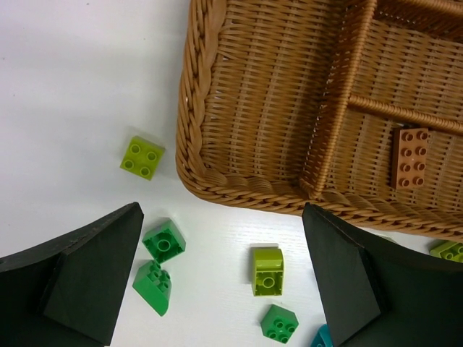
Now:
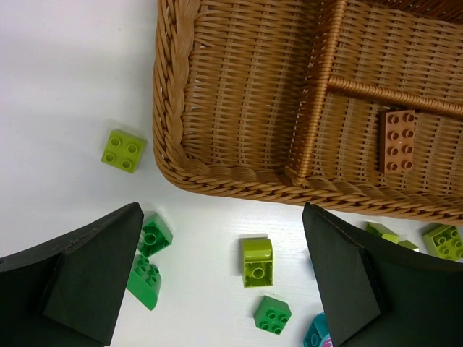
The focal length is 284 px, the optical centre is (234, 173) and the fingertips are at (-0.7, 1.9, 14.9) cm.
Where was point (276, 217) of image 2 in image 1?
[288, 227]
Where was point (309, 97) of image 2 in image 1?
[328, 112]
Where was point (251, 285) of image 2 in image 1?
[260, 294]
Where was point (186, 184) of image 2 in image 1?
[205, 194]
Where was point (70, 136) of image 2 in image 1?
[87, 139]
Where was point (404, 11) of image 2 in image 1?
[422, 32]
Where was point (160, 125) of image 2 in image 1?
[183, 135]
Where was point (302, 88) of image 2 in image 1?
[320, 103]
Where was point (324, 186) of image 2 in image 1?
[338, 199]
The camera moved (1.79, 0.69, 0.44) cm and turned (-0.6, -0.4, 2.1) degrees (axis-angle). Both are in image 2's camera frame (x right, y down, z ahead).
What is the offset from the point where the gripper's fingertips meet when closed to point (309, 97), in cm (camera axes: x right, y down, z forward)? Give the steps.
Match in image 1: (328, 112)
Lens distortion: small
Without the rotation = (328, 112) rotated by (0.6, 0.4, -2.1) degrees = (328, 105)
Parallax in x = 328 − 309 = 19 px
Pixels from centre = 328 − 234 = 94 px
Depth = (focal length × move right − pixels from centre × move ahead) / parallax = (284 × 1.79 − 94 × 0.44) / 19 = (508.36 − 41.36) / 19 = 467 / 19 = 24.6 cm
Right of the camera ≈ 6.6 cm
Down from the camera ≈ -6.7 cm
Offset = (right, down, depth) − fingertips = (6.6, -6.7, 24.6) − (-0.7, 1.9, 14.9) = (7.3, -8.6, 9.7) cm
Between the fingers? no
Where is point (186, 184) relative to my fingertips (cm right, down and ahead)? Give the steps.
Match in image 1: (205, 194)
Lens distortion: small
Without the rotation = (205, 194) rotated by (0.6, 0.4, -2.1) degrees = (208, 192)
Parallax in x = 208 − 186 = 22 px
Pixels from centre = 208 − 234 = -26 px
Depth = (focal length × move right − pixels from centre × move ahead) / parallax = (284 × 1.79 − (-26) × 0.44) / 22 = (508.36 − (-11.44)) / 22 = 519.8 / 22 = 23.6 cm
Right of the camera = (x − centre x) × depth / focal length = (186 − 234) × 23.6 / 284 = -4.0 cm
Down from the camera = (y − centre y) × depth / focal length = (184 − 173) × 23.6 / 284 = 0.9 cm
Offset = (right, down, depth) − fingertips = (-4.0, 0.9, 23.6) − (-0.7, 1.9, 14.9) = (-3.3, -1.0, 8.7) cm
Between the fingers? no
